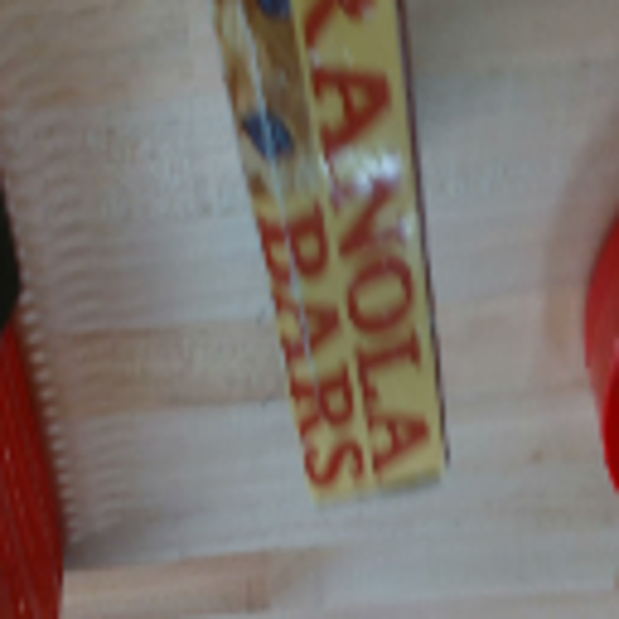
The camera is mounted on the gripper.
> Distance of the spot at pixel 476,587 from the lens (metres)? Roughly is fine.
approximately 0.33 metres
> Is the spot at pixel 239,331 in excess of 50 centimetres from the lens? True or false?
false
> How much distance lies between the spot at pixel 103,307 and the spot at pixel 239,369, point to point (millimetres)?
approximately 65 millimetres
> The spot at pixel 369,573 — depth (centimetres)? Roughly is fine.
approximately 33 centimetres
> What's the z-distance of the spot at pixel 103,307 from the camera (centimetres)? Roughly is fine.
approximately 27 centimetres
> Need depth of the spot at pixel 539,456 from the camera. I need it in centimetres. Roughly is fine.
approximately 30 centimetres
